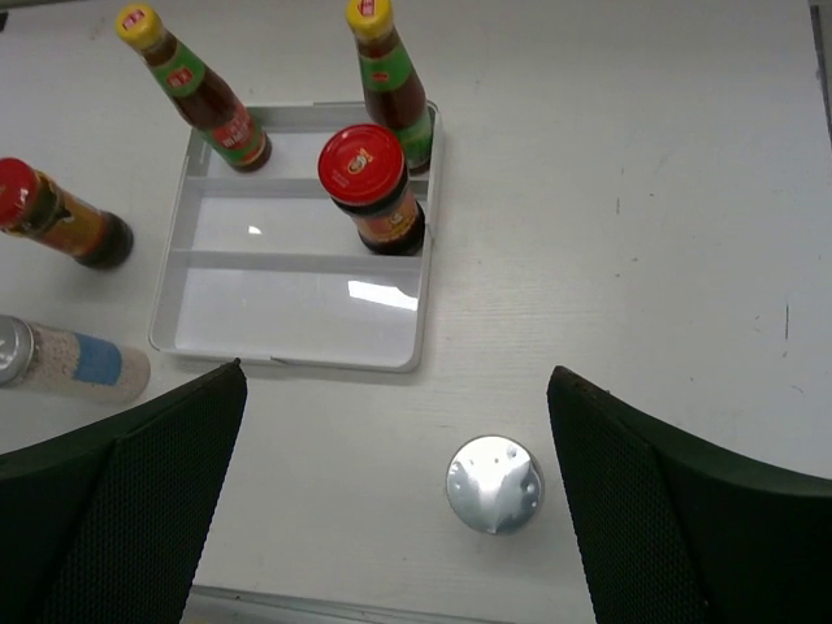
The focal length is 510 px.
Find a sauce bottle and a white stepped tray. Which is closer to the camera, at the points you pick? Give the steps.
Sauce bottle: pixel (200, 94), depth ≈ 44.7 cm
White stepped tray: pixel (273, 280), depth ≈ 52.4 cm
Compare the depths: 44.7 < 52.4
Closer: sauce bottle
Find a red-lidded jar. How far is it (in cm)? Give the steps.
Position in the image: (362, 172)
Opposite edges: (337, 205), (408, 181)
Apparent size = √((408 - 337)² + (205 - 181)²) = 75 px
Real size ≈ 5.8 cm
Distance = focal length · real size / apparent size = 510 · 5.8 / 75 = 39.4 cm
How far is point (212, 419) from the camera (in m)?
0.127
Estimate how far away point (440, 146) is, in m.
0.504
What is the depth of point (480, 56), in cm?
55.0
